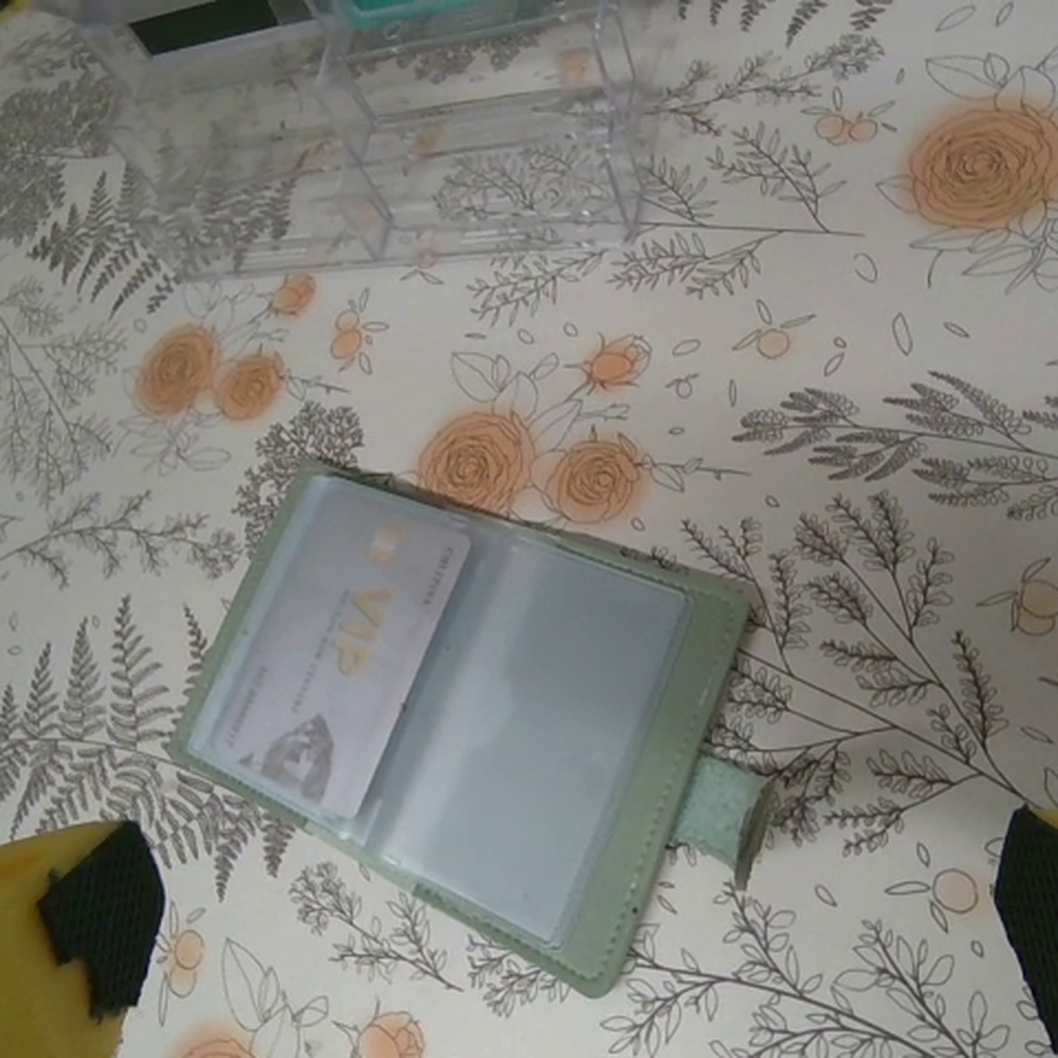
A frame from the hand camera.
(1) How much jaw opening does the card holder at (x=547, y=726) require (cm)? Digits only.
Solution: 10.2
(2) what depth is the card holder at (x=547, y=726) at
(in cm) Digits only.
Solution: 22.7
